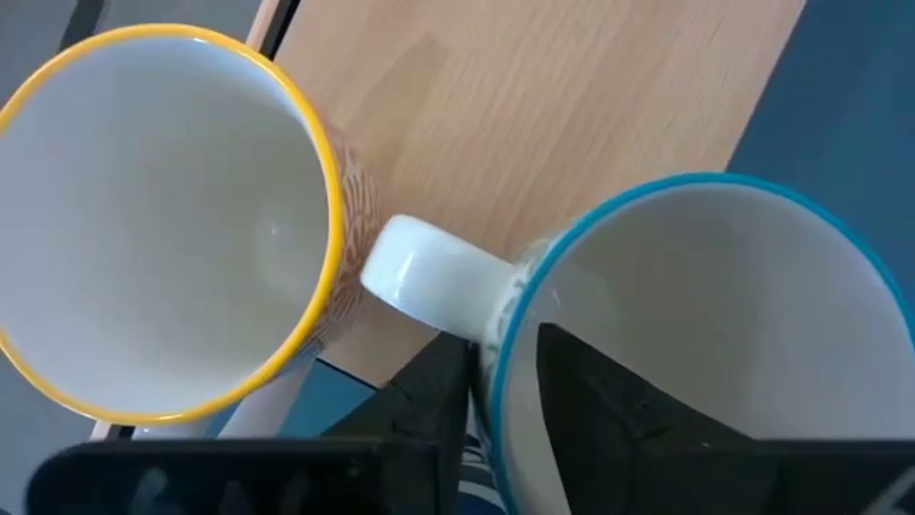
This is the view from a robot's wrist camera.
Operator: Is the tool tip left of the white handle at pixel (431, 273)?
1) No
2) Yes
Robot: 1) No
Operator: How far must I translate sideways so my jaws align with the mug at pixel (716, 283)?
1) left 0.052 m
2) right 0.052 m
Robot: 2) right 0.052 m
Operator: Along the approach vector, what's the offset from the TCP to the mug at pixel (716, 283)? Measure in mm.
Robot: 7 mm
